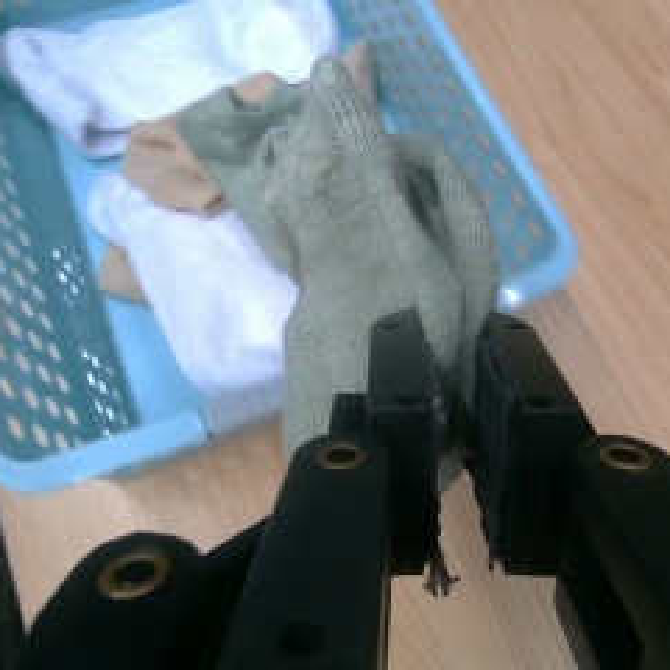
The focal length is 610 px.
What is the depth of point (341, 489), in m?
0.066
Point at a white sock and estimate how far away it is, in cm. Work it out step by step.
Pixel: (107, 76)
Endpoints: (30, 97), (333, 50)
Size in the image = √((333 - 30)² + (97 - 50)²) = 307 px
Actual size ≈ 16.0 cm
Distance = focal length · actual size / size in the image = 610 · 16.0 / 307 = 31.8 cm
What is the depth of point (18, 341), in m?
0.227
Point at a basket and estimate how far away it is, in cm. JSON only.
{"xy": [90, 411], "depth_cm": 26.3}
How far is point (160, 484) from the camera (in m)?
0.262
